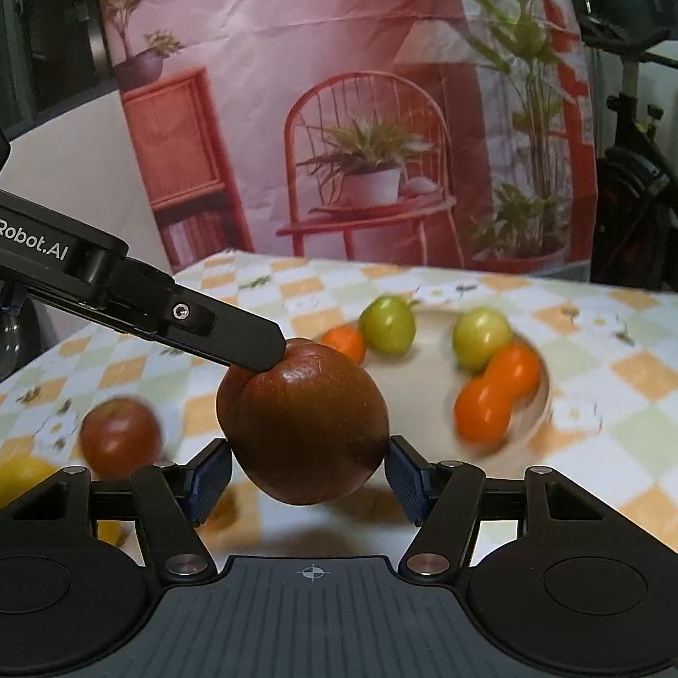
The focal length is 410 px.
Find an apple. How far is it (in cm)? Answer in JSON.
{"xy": [303, 422], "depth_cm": 11.8}
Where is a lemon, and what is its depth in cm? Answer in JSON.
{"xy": [20, 479], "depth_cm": 21.6}
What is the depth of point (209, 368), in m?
0.388
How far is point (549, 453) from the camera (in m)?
0.212
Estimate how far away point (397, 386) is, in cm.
29.8
